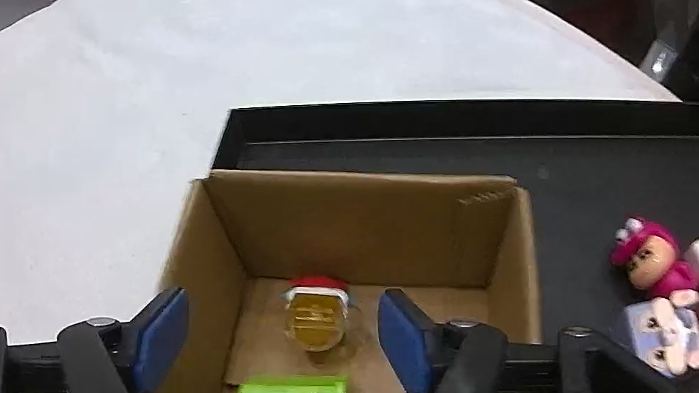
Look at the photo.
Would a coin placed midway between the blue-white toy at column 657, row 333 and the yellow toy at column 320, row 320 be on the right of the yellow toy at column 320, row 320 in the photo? Yes
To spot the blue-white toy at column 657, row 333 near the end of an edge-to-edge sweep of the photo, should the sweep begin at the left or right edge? Left
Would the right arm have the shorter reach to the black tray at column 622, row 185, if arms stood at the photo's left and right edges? Yes
